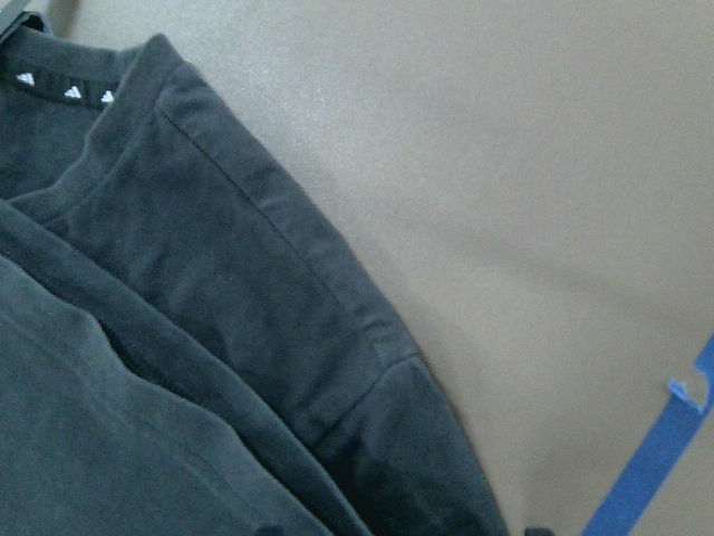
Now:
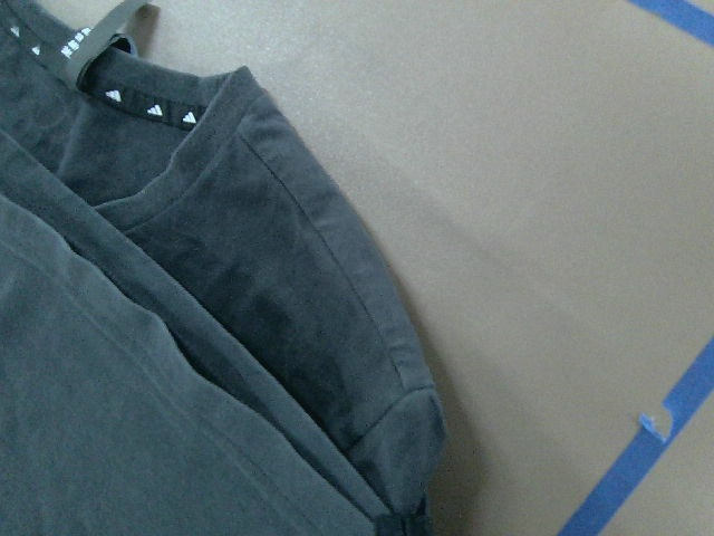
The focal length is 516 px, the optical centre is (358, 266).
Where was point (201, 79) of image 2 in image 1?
[117, 53]
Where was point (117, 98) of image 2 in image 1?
[30, 82]
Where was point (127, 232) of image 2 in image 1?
[47, 226]
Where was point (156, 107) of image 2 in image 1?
[74, 89]
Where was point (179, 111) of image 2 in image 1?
[97, 91]
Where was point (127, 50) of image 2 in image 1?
[40, 29]
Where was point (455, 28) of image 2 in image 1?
out of view
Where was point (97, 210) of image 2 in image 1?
[10, 204]
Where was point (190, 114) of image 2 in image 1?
[107, 93]
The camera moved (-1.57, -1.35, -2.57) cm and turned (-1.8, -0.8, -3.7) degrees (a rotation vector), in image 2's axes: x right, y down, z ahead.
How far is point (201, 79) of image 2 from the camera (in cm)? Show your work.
Same point in image 1: (117, 53)
Lens distortion: small
Corrected for the turn = (117, 53) rotated by (1.8, 0.8, 3.7) degrees = (137, 20)
Shift in x = 137 − 201 = -64 px
Pixels from centre = 137 − 358 = -221 px
Depth = (focal length × move right − pixels from centre × move ahead) ÷ shift = (516 × (-1.57) − (-221) × (-2.57)) ÷ (-64) = (-810.12 − 567.97) ÷ (-64) = -1378.09 ÷ (-64) = 21.5 cm
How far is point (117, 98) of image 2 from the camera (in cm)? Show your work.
Same point in image 1: (30, 82)
Lens distortion: small
Corrected for the turn = (30, 82) rotated by (1.8, 0.8, 3.7) degrees = (49, 44)
Shift in x = 49 − 117 = -68 px
Pixels from centre = 49 − 358 = -309 px
Depth = (focal length × move right − pixels from centre × move ahead) ÷ shift = (516 × (-1.57) − (-309) × (-2.57)) ÷ (-68) = (-810.12 − 794.13) ÷ (-68) = -1604.25 ÷ (-68) = 23.6 cm
